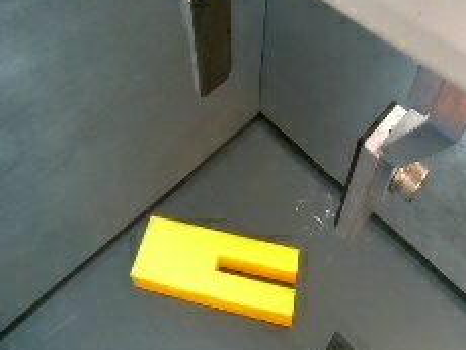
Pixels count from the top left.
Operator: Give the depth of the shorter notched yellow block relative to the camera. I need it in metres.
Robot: Roughly 0.296 m
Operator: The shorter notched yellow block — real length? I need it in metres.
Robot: Roughly 0.134 m
